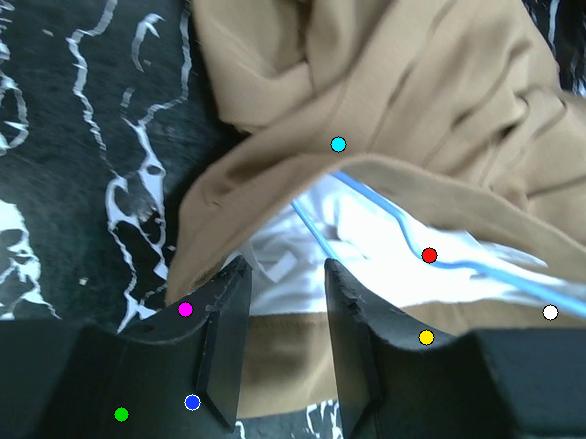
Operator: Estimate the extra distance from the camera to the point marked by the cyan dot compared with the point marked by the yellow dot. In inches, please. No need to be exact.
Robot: 4 inches
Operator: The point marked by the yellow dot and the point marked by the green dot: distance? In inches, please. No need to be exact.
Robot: 2 inches
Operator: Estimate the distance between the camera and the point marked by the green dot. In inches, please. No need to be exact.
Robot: 2 inches
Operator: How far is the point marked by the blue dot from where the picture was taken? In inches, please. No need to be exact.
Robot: 3 inches
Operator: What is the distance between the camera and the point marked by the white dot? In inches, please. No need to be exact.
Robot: 9 inches
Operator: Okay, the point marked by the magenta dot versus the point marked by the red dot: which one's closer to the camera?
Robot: The point marked by the magenta dot
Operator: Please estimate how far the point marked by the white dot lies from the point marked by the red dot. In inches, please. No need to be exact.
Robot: 4 inches
